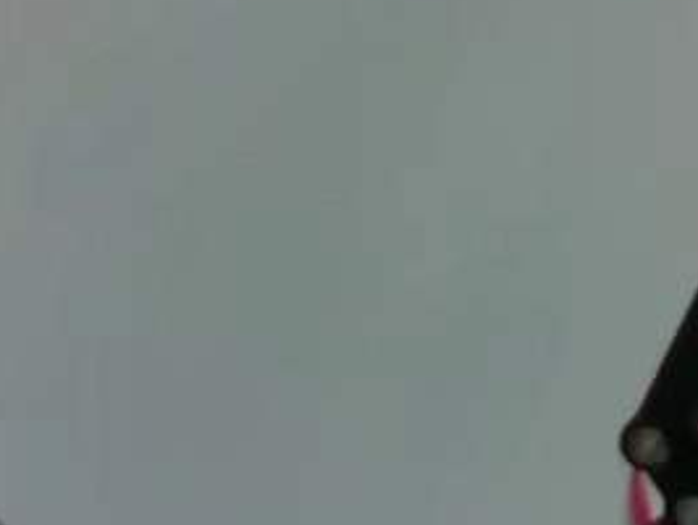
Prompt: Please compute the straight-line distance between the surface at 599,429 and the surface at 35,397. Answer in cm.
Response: About 21.1 centimetres apart.

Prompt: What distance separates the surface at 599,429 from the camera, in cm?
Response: I'd say 52.8 centimetres.

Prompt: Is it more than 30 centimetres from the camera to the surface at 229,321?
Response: yep

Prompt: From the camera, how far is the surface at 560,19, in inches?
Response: Looks like 21.9 inches.

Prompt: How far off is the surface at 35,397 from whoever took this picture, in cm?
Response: 39.1 centimetres, roughly.

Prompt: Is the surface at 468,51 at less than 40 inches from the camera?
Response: yep

